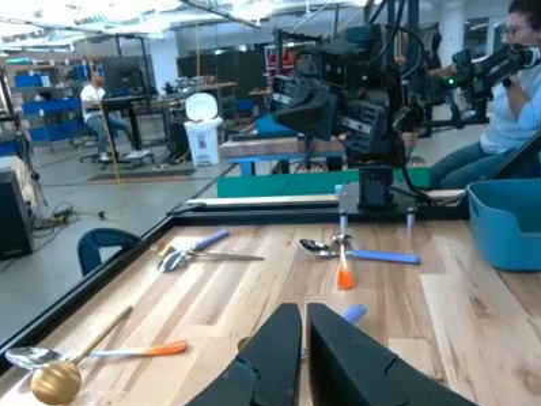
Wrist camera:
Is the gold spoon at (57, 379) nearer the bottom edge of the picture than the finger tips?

yes

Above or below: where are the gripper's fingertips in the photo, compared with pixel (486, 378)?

above

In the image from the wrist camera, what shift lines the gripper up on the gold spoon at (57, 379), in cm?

19.0 cm left, then 18.2 cm down

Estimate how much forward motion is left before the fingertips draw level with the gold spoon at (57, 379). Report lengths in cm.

22.2 cm

